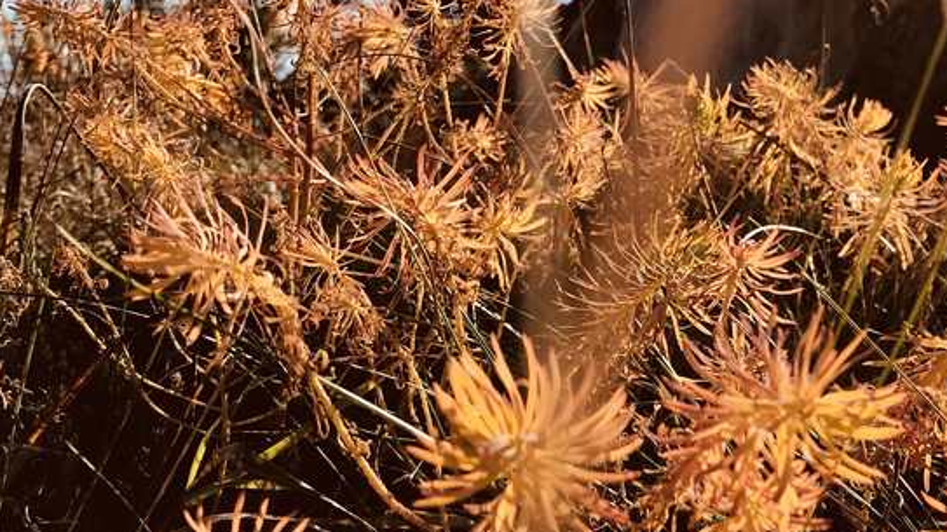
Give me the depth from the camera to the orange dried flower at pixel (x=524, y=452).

0.270 m.

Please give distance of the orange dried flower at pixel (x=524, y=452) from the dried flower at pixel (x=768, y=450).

0.061 m.

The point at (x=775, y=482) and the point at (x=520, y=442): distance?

0.064 m.

